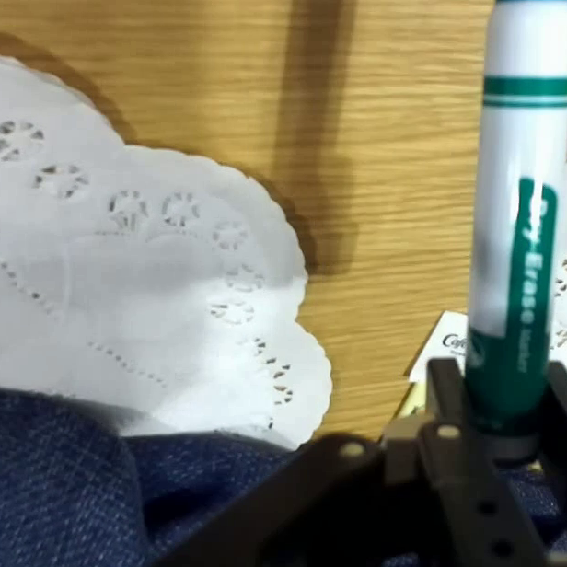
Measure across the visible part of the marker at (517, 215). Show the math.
Physical size ≈ 1.7 cm
Opposite edges: (474, 212), (559, 218)
Size in the image = √((559 - 474)² + (218 - 212)²) = 85 px
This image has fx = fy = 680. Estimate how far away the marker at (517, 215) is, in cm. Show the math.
Depth = focal length × physical size / size in the image = 680 × 1.7 / 85 = 13.6 cm
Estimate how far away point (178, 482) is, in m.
0.261
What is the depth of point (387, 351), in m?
0.274
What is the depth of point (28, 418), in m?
0.237
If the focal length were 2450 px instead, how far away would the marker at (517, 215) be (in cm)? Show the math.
Depth = focal length × physical size / size in the image = 2450 × 1.7 / 85 = 49.0 cm
